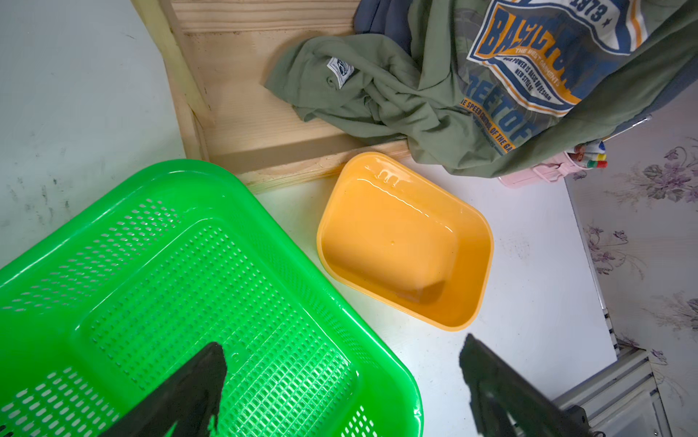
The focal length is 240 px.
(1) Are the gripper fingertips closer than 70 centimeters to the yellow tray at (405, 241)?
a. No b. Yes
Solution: b. Yes
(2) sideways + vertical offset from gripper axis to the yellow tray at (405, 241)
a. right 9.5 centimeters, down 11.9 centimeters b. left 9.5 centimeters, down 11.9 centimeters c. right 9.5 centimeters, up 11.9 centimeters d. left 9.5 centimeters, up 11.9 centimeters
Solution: a. right 9.5 centimeters, down 11.9 centimeters
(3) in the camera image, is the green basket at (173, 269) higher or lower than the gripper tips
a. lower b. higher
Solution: b. higher
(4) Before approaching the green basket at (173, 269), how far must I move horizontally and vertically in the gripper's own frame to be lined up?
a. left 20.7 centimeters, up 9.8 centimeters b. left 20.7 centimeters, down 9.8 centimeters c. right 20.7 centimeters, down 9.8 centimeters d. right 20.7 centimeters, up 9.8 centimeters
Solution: b. left 20.7 centimeters, down 9.8 centimeters
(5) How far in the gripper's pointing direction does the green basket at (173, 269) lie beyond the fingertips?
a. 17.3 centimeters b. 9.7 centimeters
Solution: a. 17.3 centimeters
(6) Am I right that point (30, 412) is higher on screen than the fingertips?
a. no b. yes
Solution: a. no
